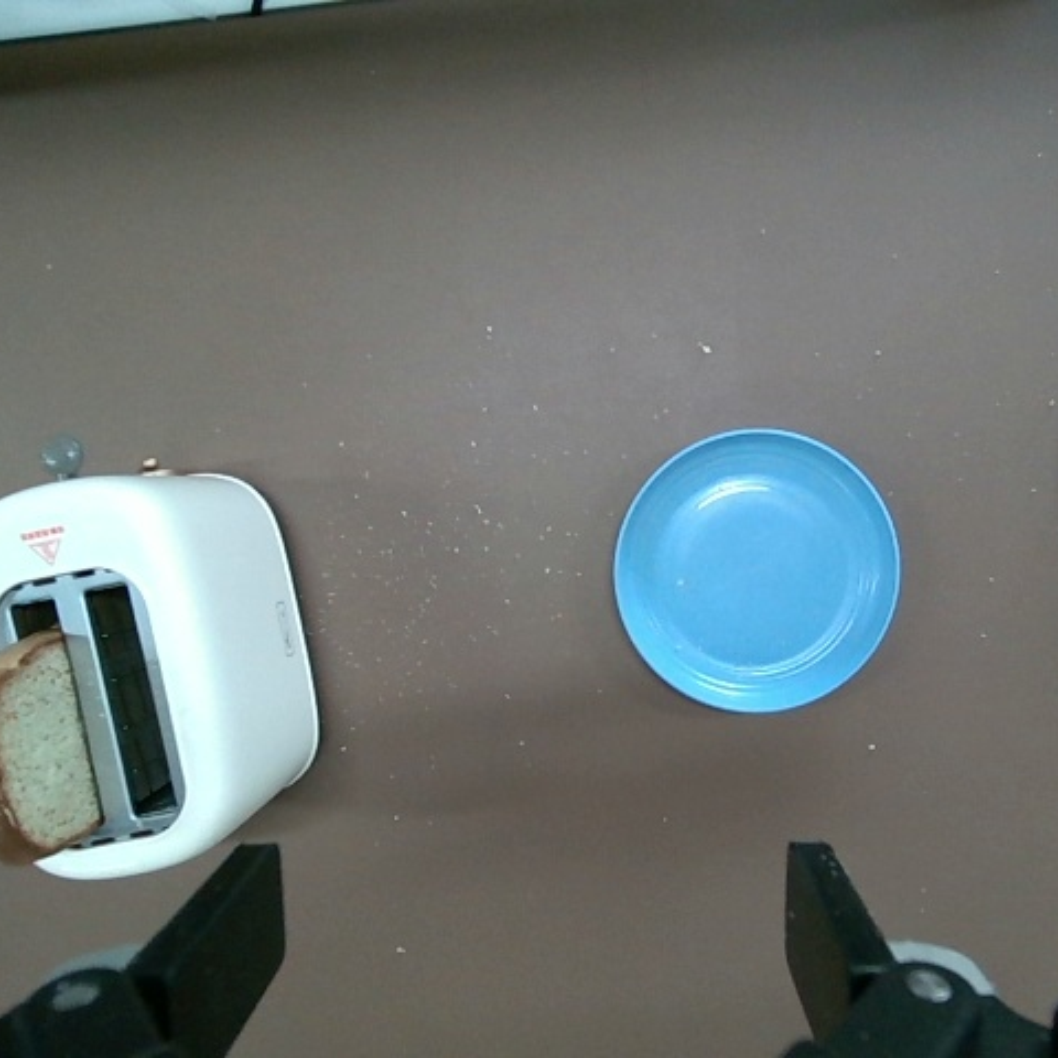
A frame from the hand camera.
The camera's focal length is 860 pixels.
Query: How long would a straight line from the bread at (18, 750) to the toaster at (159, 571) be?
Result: approximately 0.108 m
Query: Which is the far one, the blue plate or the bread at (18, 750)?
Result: the blue plate
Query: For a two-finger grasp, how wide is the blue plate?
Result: approximately 0.196 m
